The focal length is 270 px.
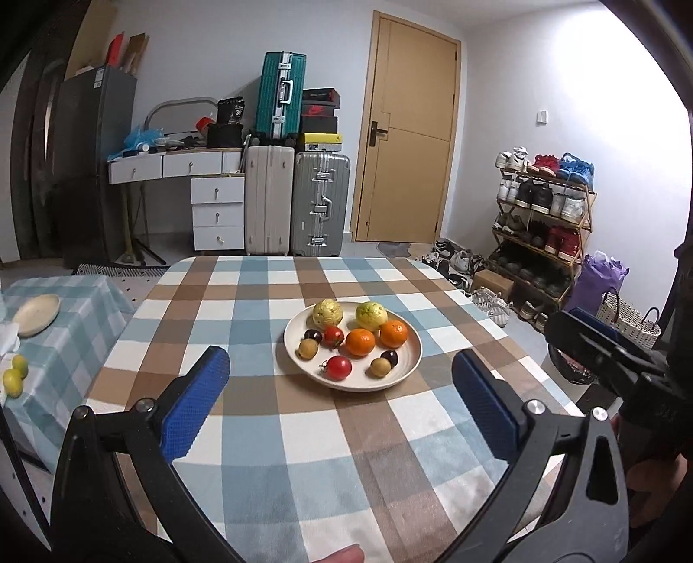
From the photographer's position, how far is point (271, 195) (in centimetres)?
155.9

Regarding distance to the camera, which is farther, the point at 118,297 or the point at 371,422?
the point at 118,297

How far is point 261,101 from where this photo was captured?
1.341 metres

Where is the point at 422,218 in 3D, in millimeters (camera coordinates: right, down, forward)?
(842, -551, 2577)

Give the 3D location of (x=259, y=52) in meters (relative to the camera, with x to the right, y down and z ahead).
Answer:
(-0.627, -1.725, 1.486)

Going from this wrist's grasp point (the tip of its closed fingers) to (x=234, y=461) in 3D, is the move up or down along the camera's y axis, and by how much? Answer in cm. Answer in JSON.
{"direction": "down", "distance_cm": 14.5}

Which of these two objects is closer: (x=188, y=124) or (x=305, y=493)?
(x=305, y=493)

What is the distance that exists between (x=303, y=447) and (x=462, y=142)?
285.8 centimetres

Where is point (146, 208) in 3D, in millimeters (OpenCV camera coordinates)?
(-1570, -518, 1704)

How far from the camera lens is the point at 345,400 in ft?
0.946

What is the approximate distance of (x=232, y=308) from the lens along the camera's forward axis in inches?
17.08

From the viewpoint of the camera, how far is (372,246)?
2.424 m

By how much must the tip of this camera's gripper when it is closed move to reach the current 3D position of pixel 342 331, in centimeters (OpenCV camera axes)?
(0.5, 5.1, 24.9)

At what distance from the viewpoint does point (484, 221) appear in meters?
2.135

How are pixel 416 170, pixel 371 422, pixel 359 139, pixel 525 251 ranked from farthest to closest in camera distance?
pixel 416 170 → pixel 359 139 → pixel 525 251 → pixel 371 422

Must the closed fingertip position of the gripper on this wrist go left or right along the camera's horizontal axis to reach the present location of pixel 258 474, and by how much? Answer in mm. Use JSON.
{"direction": "left", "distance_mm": 74}

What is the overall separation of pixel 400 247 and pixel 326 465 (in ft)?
7.859

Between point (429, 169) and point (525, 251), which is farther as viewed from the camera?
point (429, 169)

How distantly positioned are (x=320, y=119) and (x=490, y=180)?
60.75 inches

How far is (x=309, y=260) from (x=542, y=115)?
2.050 metres

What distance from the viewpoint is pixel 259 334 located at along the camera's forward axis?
1.251ft

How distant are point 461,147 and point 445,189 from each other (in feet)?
1.586

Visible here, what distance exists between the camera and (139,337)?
0.314 metres

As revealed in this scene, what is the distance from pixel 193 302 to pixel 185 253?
1549mm

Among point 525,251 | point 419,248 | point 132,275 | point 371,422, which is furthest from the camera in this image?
point 419,248

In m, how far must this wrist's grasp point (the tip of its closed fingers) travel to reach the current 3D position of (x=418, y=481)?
0.194

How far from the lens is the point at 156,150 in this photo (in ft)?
4.174
